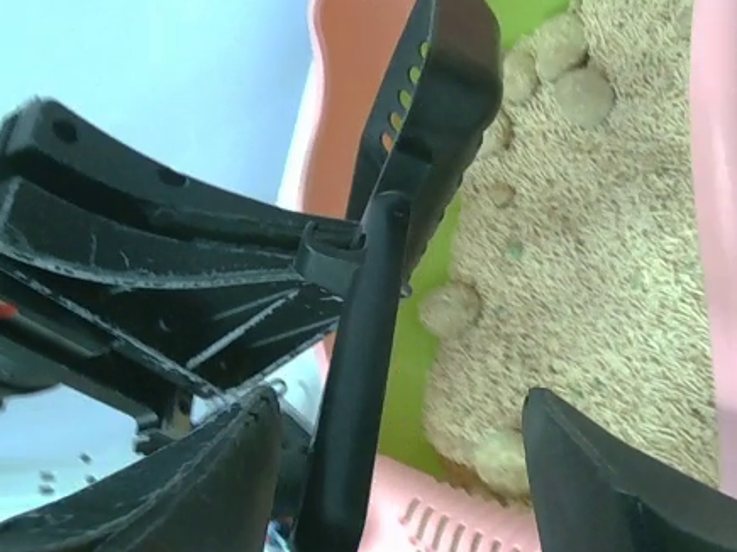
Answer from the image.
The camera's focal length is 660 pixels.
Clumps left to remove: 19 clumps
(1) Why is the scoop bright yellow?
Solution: The scoop isn't yellow; it's black.
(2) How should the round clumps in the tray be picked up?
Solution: Slide the scoop gently under each clump and lift it slowly so it doesn't break apart and the loose pellets can fall through the slots.
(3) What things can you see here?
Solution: I can see a black slotted scoop, a pink-edged tray of pale pellet litter with round clumps, and black gripper parts.
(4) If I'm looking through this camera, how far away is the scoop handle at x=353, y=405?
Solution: about 14.1 cm
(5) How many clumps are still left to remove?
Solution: There are 19 clumps left to remove.
